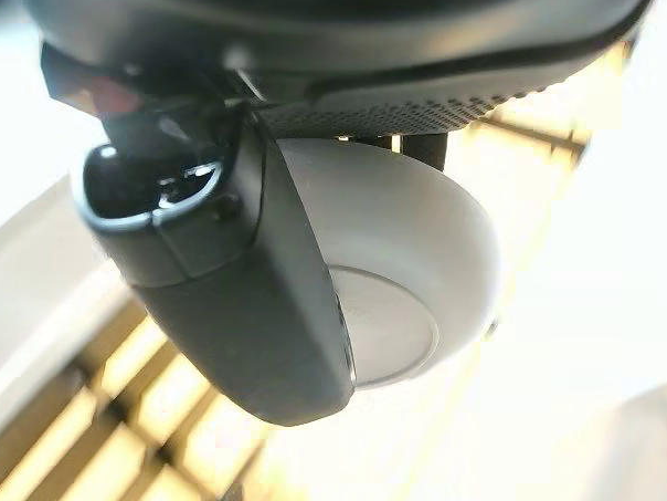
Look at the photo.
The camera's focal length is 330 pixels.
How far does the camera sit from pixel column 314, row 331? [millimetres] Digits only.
71
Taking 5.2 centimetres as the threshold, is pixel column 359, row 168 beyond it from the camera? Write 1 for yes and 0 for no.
1
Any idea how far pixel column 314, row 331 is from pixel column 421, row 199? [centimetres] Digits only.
4.8
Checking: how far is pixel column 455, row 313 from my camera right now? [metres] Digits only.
0.101
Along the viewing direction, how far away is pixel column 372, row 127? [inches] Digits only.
3.1
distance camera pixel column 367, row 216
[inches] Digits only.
3.5
